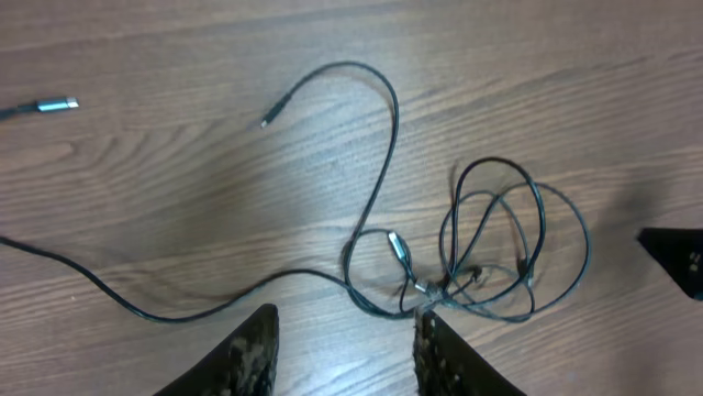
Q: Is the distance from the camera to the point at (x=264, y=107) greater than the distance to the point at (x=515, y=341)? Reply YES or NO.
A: NO.
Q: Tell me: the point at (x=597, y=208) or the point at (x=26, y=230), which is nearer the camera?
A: The point at (x=26, y=230).
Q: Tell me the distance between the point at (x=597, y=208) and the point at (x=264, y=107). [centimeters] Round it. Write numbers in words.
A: Forty-one centimetres.
